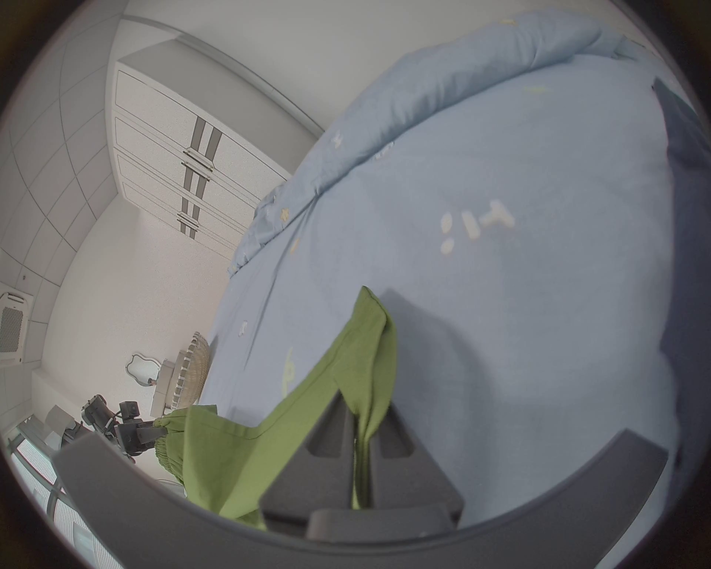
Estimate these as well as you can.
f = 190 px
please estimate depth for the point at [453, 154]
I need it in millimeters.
152 mm.

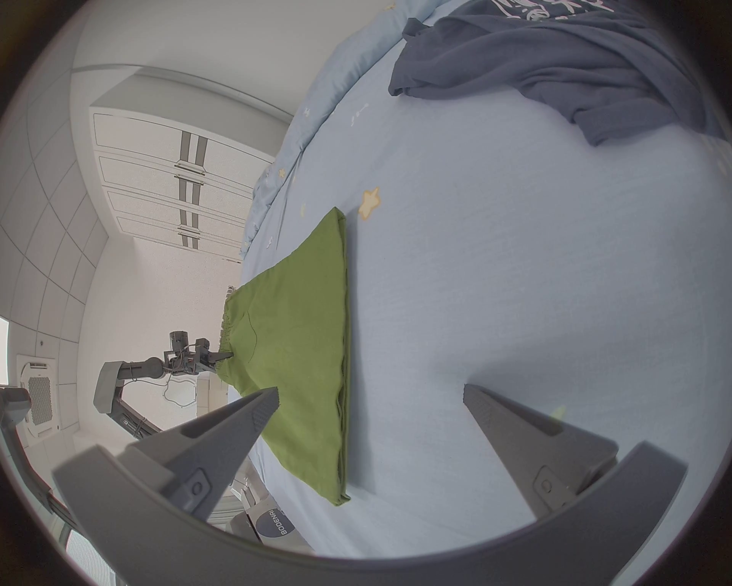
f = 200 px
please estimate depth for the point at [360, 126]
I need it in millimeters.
252 mm.

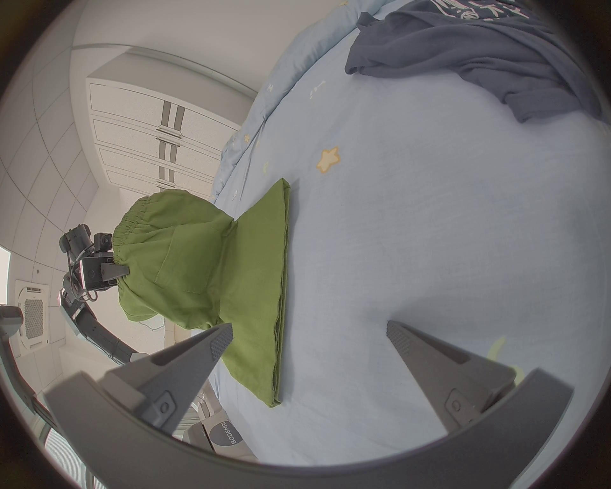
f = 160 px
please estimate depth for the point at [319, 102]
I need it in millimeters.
232 mm.

